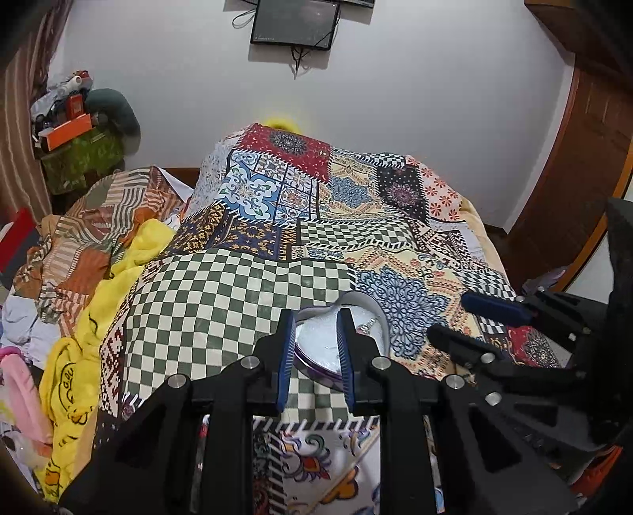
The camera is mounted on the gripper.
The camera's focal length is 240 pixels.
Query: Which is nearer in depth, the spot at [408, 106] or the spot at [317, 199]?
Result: spot at [317, 199]
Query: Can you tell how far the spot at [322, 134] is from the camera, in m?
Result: 1.266
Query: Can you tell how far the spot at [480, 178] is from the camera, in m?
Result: 1.477
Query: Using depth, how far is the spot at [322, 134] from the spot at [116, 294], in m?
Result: 1.289
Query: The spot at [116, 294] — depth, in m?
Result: 0.261
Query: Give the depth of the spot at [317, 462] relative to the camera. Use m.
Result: 0.141
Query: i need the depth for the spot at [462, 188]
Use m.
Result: 1.544
